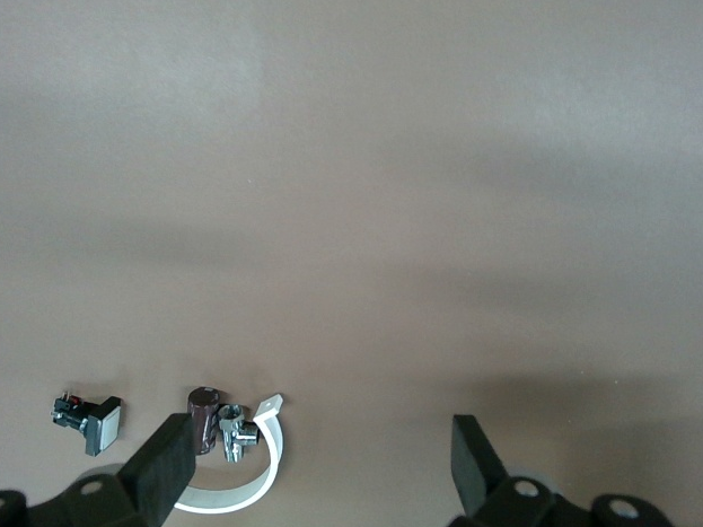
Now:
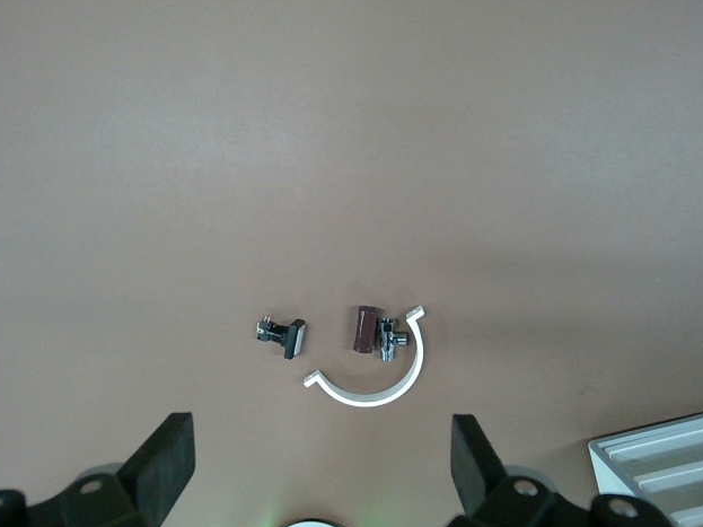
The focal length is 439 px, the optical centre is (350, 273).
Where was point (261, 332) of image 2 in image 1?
[56, 415]
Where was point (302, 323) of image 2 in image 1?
[117, 403]
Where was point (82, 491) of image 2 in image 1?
on the gripper
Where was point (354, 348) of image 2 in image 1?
hidden
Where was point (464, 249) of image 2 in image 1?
[342, 325]
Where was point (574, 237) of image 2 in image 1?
[504, 320]
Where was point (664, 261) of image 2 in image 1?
[627, 359]
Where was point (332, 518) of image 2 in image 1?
out of view
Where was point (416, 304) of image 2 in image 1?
[273, 391]
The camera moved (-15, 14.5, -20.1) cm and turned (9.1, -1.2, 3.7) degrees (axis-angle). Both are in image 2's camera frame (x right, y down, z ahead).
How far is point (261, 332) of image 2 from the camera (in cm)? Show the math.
Match in image 1: (56, 415)
Lens distortion: small
With the camera's turn undone = (56, 415) rotated by (-9.1, 1.2, -3.7) degrees = (61, 514)
Parallax in x = 61 − 261 = -200 px
Pixels from centre = 61 − 350 = -289 px
Depth = (focal length × move right − pixels from centre × move ahead) / parallax = (439 × (-15) − (-289) × (-20.1)) / (-200) = (-6585 − 5808.9) / (-200) = -12393.9 / (-200) = 62.0 cm
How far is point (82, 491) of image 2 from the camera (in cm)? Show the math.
Match in image 1: it moves with the camera, so can't triangulate
Depth ≈ 10.5 cm
